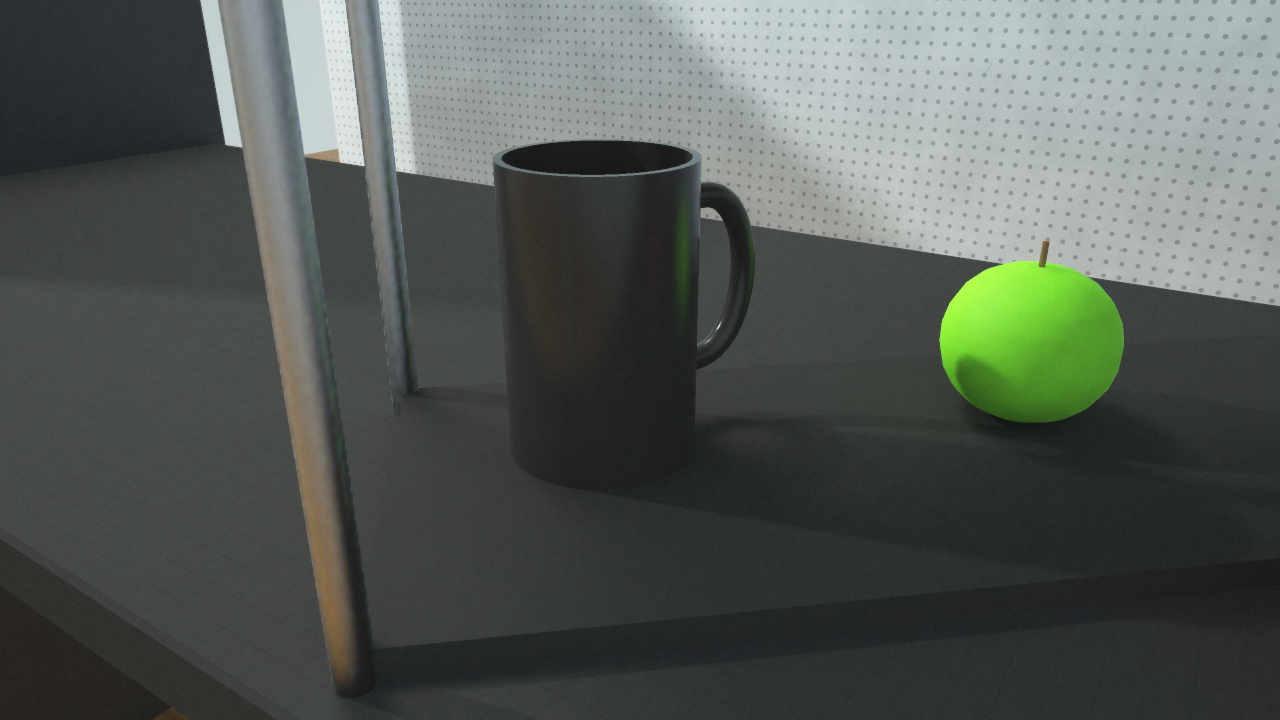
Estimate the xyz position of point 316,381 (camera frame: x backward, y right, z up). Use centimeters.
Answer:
(-21.1, -7.5, -0.5)

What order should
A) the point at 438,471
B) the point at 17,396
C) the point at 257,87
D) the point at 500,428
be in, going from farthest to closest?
the point at 17,396 → the point at 500,428 → the point at 438,471 → the point at 257,87

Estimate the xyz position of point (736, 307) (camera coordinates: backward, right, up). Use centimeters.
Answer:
(-37.0, 3.9, 2.1)

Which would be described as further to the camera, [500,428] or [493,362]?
[493,362]

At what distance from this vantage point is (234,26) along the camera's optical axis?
18.0 cm

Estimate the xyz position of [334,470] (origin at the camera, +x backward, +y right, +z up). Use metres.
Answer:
(-0.221, -0.074, -0.027)

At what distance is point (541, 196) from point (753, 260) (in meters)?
0.11

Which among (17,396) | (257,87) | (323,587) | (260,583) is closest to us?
(257,87)

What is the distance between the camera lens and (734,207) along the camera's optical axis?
350 millimetres

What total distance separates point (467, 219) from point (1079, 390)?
0.51 metres

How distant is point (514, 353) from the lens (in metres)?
0.32

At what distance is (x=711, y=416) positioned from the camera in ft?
1.25

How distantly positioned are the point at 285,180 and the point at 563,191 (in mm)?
106

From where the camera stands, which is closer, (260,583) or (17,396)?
(260,583)

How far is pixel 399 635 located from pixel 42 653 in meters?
1.02

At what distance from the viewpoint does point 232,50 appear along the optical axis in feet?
0.60

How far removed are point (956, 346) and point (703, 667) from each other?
0.18 meters

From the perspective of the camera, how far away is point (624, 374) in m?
0.31

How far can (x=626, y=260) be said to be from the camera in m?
0.29

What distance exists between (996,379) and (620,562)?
0.546 feet

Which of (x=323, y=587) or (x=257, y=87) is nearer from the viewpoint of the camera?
(x=257, y=87)

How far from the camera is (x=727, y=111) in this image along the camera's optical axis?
2.963 ft

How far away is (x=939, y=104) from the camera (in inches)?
31.09
